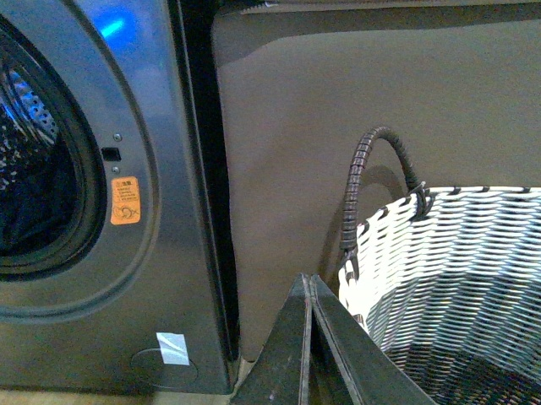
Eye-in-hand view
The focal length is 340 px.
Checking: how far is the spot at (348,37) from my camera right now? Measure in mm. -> Close to 293 mm.
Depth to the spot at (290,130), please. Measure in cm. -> Roughly 33.9 cm from the viewpoint.
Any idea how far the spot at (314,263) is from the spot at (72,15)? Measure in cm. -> Around 35.1 cm, point to point.
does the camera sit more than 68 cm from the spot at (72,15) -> no
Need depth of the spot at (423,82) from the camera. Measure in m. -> Roughly 0.305 m.
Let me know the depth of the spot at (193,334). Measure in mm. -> The camera is 477 mm from the spot at (193,334).
